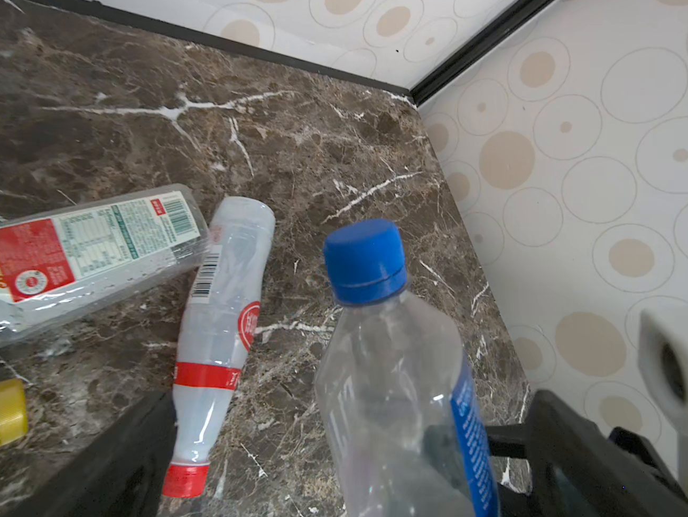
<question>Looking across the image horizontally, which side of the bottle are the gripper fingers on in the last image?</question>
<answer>Right.</answer>
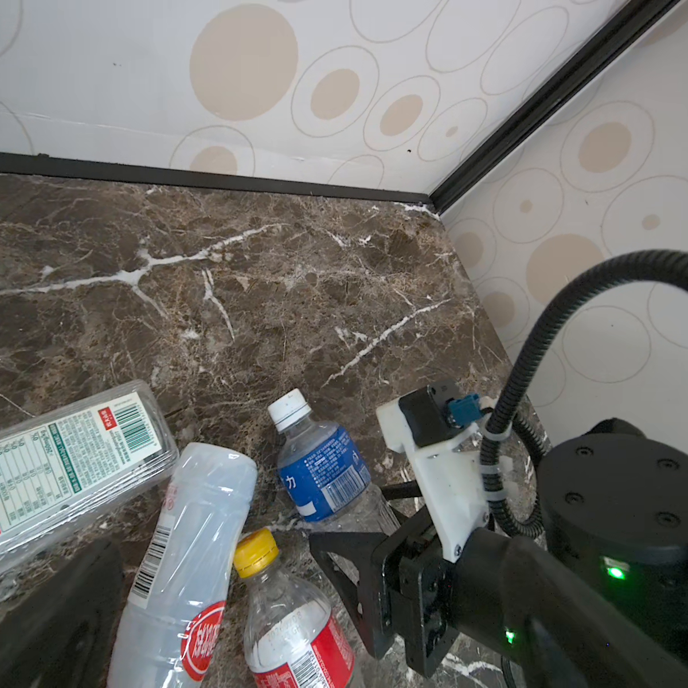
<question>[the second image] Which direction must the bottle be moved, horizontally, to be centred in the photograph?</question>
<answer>Right.</answer>
